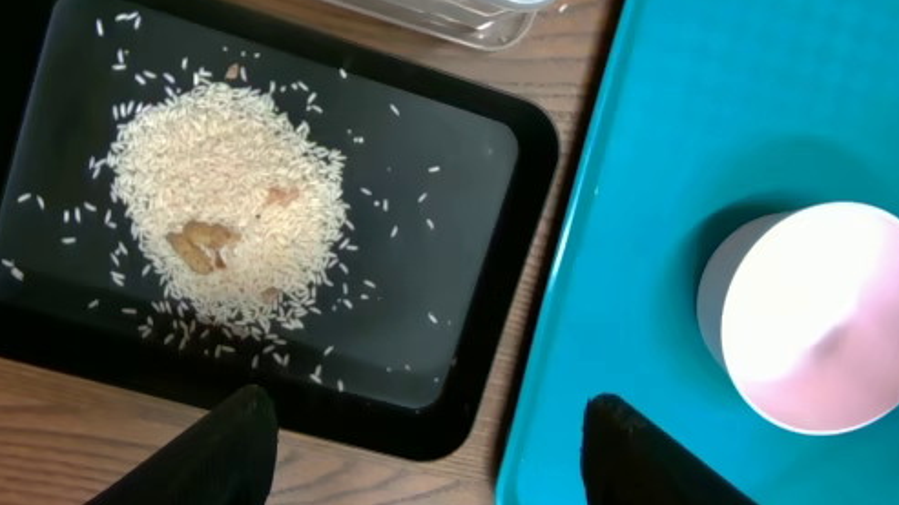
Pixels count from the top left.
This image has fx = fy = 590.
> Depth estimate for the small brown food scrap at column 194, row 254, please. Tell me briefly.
Roughly 12.0 inches from the viewpoint.
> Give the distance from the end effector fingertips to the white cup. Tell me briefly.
I'd put it at 12.7 inches.
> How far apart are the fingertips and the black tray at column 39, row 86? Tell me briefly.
That's about 11.5 inches.
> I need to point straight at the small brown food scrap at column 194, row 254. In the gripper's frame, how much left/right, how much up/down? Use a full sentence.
It's 4.8 inches to the left and 3.3 inches down in the gripper's frame.
